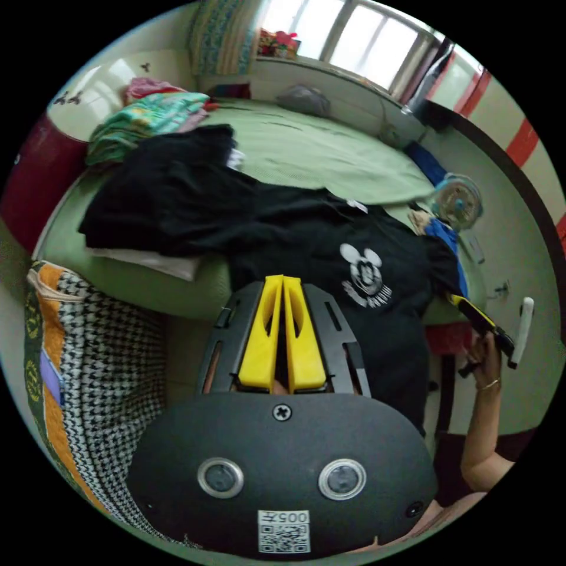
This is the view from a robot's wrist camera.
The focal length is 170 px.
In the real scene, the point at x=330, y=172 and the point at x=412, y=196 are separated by 40 cm, point to point.
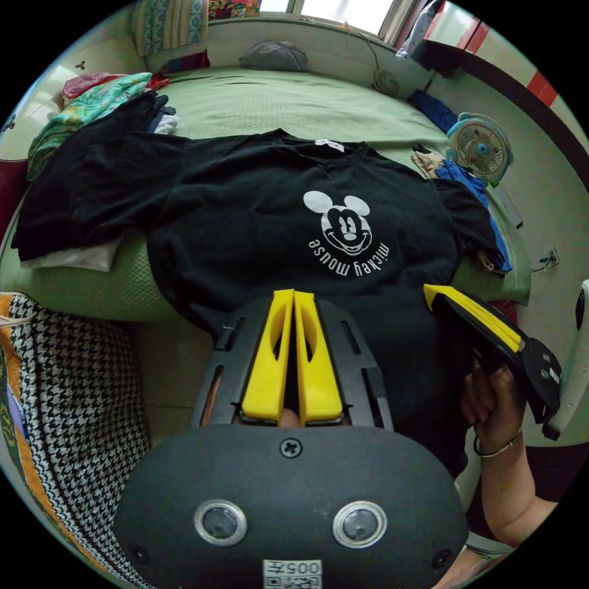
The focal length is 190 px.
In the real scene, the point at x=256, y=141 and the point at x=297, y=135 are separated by 10 cm, point to point.
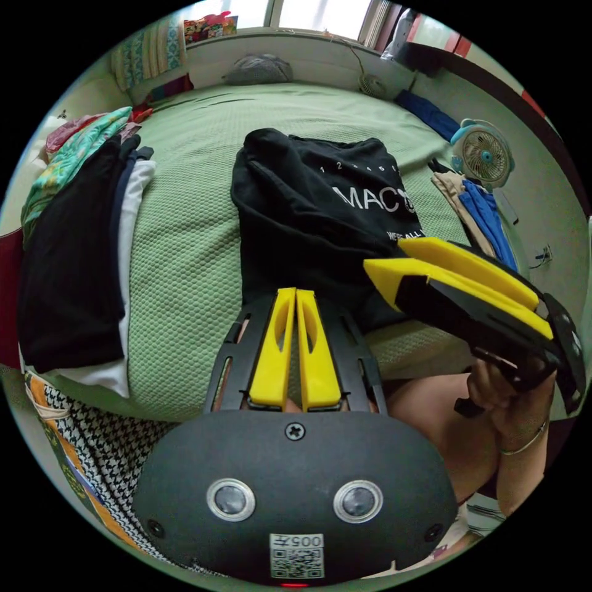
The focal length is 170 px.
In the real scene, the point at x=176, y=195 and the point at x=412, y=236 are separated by 37 cm, point to point.
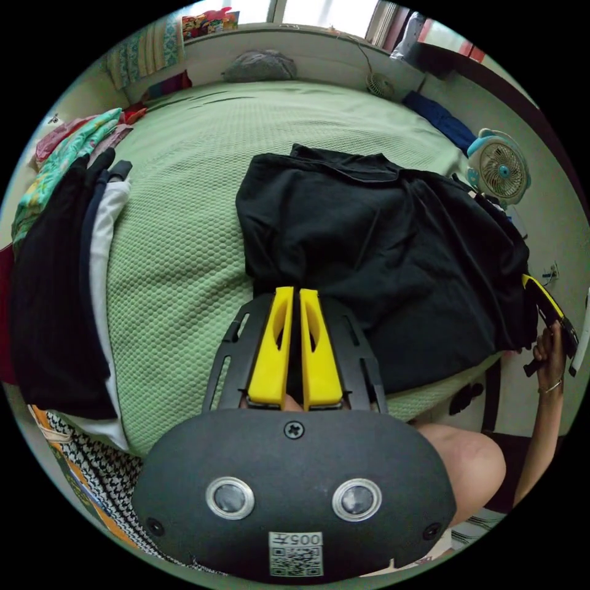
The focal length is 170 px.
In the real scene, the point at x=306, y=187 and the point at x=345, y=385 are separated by 23 cm, point to point.
